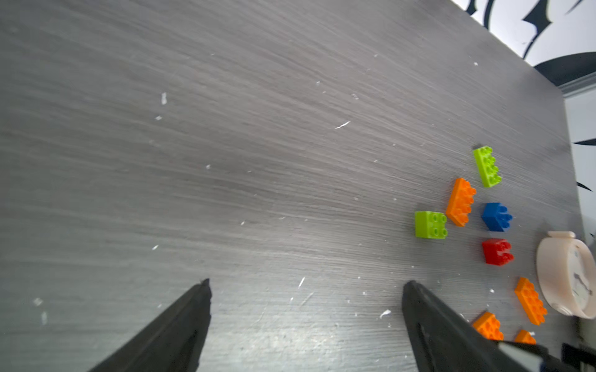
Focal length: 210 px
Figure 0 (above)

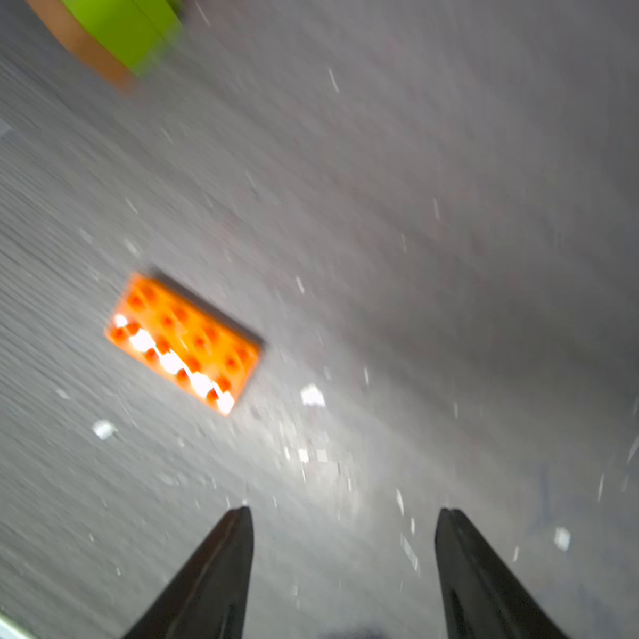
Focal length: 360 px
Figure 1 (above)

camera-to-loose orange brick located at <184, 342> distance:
160 millimeters
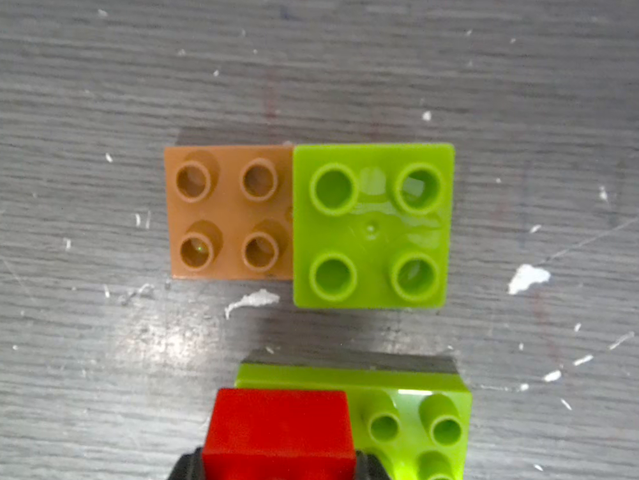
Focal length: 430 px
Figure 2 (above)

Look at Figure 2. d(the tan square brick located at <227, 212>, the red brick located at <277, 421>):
46 millimeters
